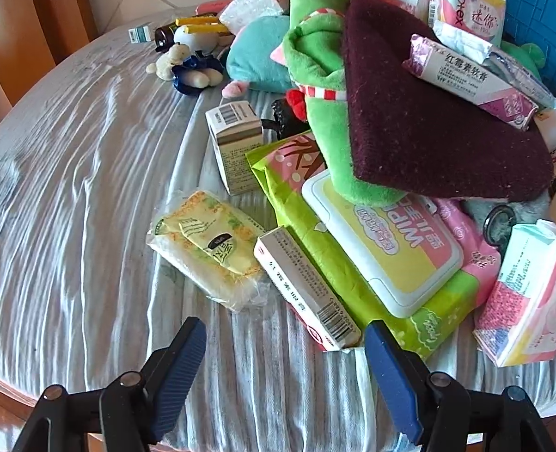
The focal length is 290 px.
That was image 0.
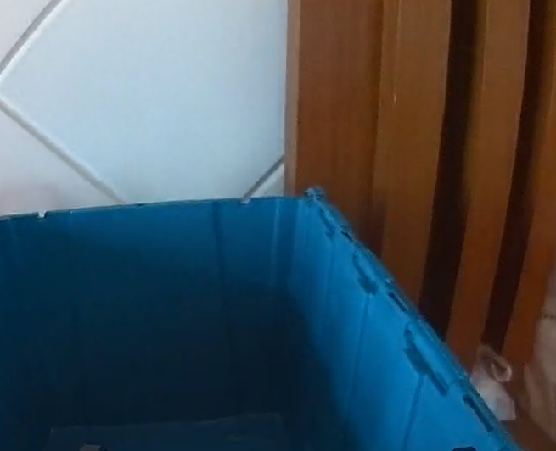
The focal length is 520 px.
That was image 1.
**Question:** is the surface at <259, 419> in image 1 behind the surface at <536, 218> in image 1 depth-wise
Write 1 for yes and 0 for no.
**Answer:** 0

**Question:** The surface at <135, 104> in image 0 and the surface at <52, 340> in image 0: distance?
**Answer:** 26.4 cm

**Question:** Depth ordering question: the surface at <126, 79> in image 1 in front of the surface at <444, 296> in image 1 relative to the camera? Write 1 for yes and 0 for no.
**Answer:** 1

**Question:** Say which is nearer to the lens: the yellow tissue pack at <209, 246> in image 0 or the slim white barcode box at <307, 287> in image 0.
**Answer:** the slim white barcode box

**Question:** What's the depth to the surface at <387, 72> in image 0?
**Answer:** 13.1 cm

